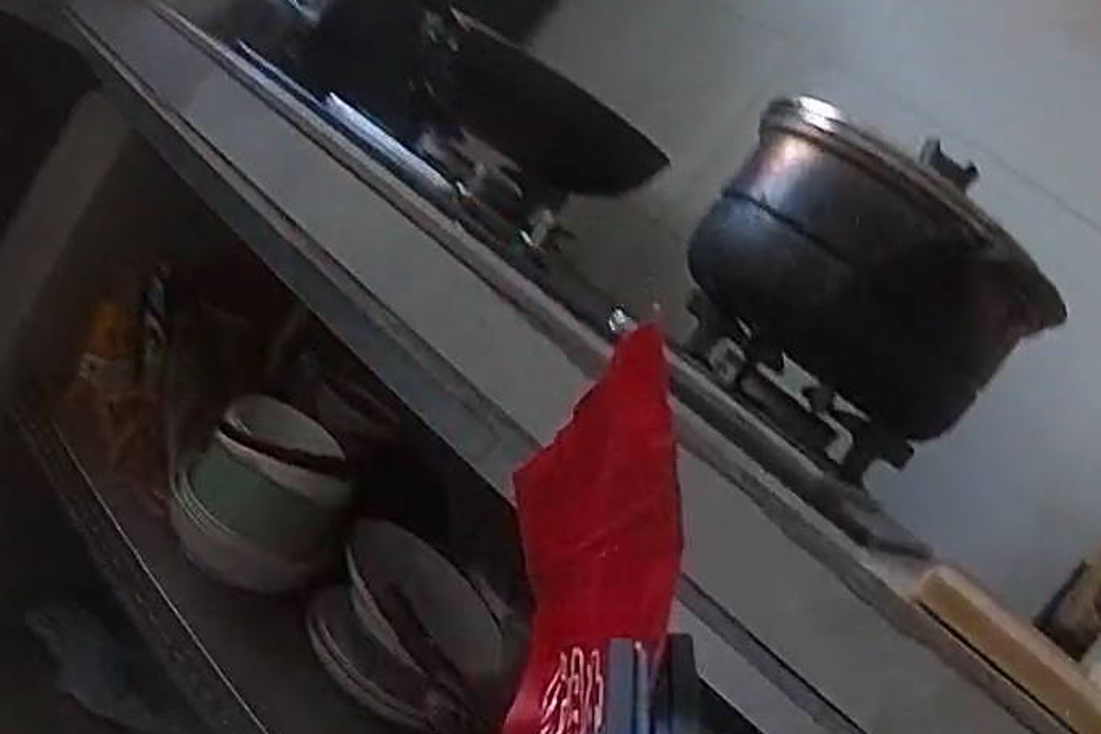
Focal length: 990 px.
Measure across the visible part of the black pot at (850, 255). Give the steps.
Actual size ≈ 25.6 cm
Edge pixels: (742, 167), (1007, 354)
Size in pixels = sqrt((1007 - 742)^2 + (354 - 167)^2) = 324 px
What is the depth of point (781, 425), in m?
0.795
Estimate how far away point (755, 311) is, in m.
0.734
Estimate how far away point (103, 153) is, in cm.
86.7
